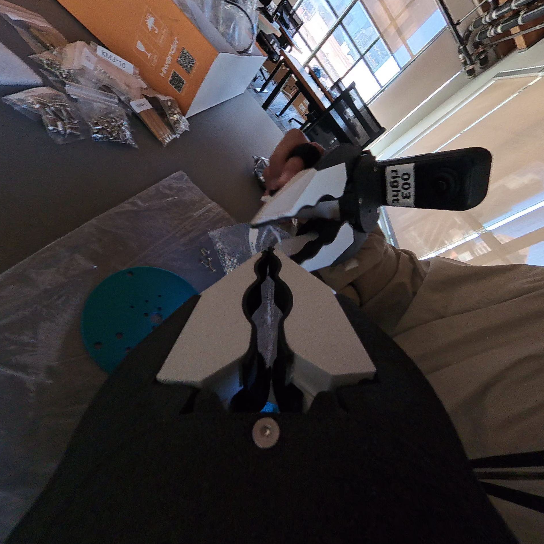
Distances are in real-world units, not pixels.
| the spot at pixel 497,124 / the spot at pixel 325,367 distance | 445 centimeters |
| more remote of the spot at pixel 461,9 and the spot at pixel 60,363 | The spot at pixel 461,9 |
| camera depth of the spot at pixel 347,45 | 470 centimeters |
